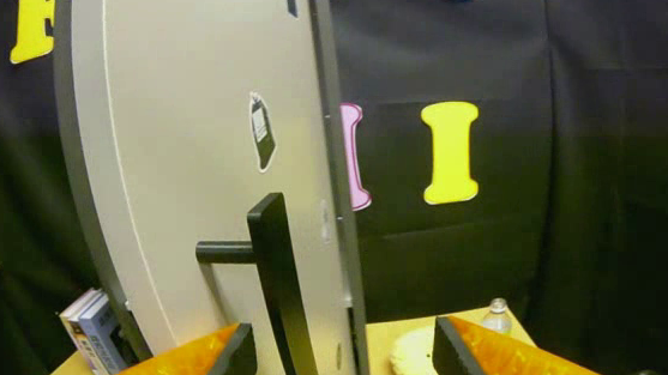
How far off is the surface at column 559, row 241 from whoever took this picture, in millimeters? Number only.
1001
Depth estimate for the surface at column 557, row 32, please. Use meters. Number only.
0.866
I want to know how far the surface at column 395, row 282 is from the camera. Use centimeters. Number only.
109.0
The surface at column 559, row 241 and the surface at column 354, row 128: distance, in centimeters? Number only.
70.0
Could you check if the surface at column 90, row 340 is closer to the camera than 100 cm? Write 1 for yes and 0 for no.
1
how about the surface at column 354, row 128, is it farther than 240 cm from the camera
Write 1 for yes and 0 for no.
0
